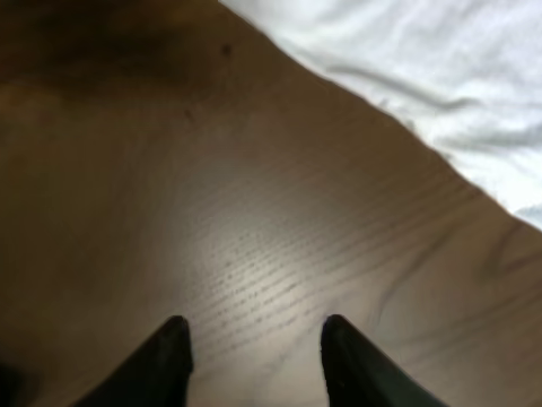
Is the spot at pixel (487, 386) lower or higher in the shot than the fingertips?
lower
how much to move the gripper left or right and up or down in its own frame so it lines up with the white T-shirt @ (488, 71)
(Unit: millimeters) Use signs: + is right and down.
136, -48
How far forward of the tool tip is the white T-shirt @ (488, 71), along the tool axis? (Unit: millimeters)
155
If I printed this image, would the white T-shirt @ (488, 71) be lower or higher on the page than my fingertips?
higher
